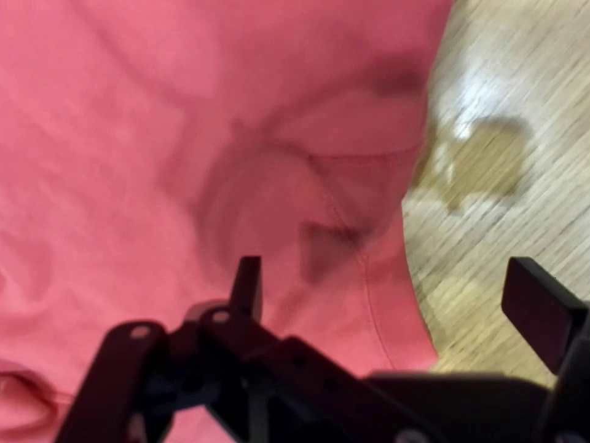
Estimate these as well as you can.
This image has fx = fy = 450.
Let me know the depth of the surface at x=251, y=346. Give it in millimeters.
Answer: 101
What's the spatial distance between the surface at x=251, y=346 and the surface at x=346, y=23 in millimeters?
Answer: 127
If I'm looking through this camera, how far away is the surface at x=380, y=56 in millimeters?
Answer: 171
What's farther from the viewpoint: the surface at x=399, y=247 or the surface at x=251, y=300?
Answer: surface at x=399, y=247
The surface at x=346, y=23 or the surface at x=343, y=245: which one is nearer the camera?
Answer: surface at x=346, y=23
